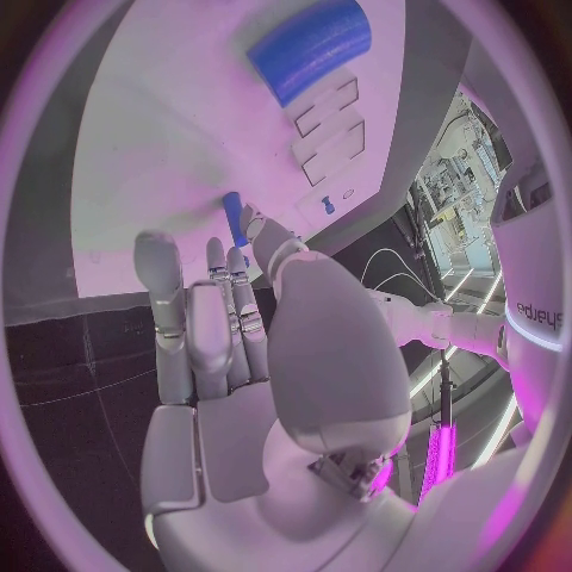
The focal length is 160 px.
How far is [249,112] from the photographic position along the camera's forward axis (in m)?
0.085

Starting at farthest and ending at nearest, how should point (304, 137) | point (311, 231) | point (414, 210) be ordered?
point (414, 210), point (311, 231), point (304, 137)

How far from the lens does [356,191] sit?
0.252 meters

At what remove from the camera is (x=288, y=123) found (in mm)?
104

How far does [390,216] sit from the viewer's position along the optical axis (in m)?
0.567

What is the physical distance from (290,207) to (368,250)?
24.68 inches

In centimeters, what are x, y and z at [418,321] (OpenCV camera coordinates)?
(37.9, 7.9, 33.9)

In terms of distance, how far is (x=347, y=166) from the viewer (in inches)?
6.95

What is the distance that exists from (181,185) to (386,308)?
0.408 meters

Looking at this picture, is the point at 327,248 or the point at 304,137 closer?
the point at 304,137

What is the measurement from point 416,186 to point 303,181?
716 millimetres

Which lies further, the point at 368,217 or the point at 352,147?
the point at 368,217

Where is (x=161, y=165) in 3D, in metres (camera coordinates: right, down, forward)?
(-0.081, -0.065, 0.080)

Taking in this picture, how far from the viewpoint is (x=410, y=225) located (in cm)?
62.5

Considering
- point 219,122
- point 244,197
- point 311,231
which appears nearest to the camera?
point 219,122

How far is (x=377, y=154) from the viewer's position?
177 millimetres

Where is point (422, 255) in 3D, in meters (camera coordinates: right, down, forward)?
(0.667, -0.111, 0.575)

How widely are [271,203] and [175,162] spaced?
119 millimetres

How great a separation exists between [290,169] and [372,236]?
2.233 feet

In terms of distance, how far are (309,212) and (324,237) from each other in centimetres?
17.8

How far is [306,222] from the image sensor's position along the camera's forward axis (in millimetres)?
276

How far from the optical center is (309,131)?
105 millimetres

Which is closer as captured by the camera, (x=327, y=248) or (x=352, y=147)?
(x=352, y=147)
